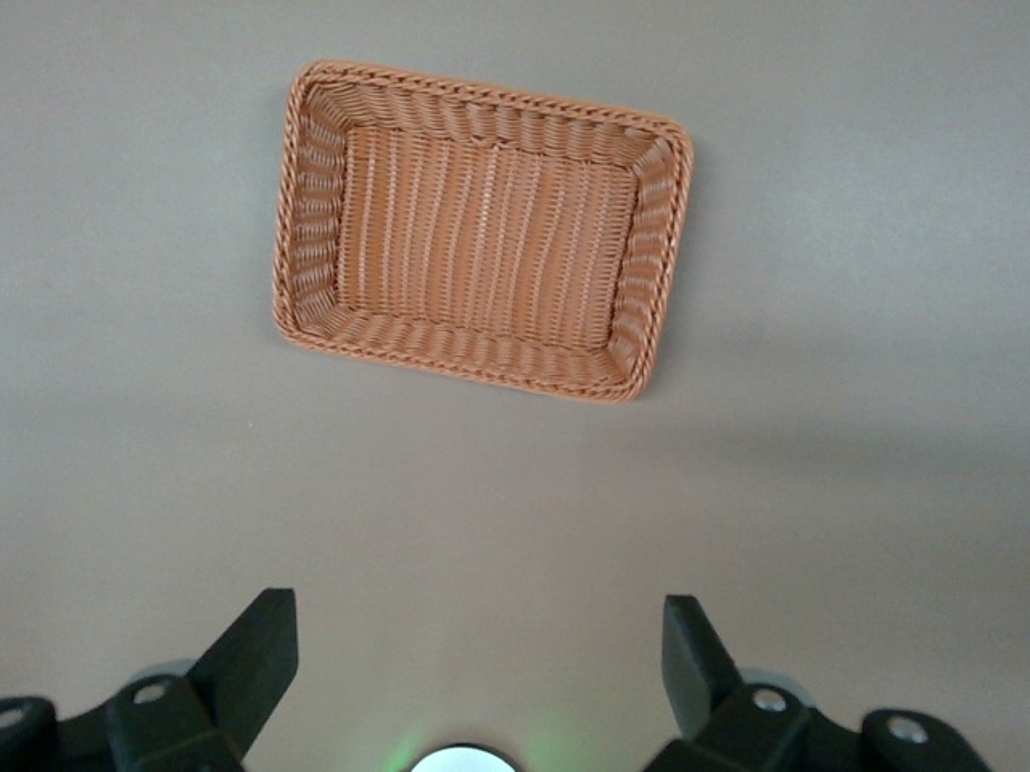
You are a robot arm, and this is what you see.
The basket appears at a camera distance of 23.5 in.
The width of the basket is 13.5 in.
